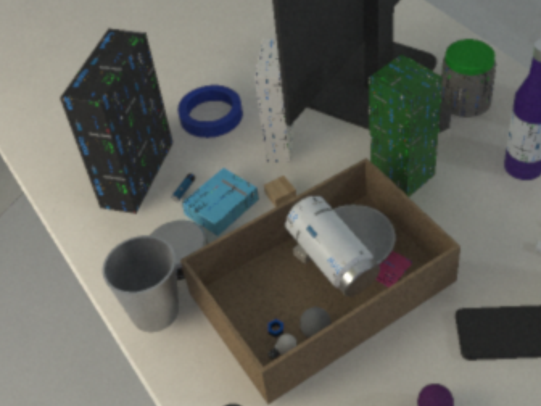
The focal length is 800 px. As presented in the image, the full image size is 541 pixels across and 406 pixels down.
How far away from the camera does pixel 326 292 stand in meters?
1.077

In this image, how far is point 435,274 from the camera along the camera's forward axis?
3.357ft

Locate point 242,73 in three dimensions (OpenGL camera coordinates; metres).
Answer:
(-0.050, 0.229, -1.403)

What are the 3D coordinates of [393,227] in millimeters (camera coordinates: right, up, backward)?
(176, -36, -1137)

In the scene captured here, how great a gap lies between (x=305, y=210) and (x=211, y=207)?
18.3cm

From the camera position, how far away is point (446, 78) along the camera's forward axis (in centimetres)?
123.8

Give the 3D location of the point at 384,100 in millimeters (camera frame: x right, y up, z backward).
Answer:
(154, 139, -1073)

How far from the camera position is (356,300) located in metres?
1.063

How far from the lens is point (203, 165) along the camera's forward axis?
4.137ft

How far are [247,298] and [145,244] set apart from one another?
15.4cm

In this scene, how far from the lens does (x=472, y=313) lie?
102.6 cm

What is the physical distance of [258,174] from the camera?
1.236 meters

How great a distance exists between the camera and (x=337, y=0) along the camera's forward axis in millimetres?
1130

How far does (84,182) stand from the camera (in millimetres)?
1260
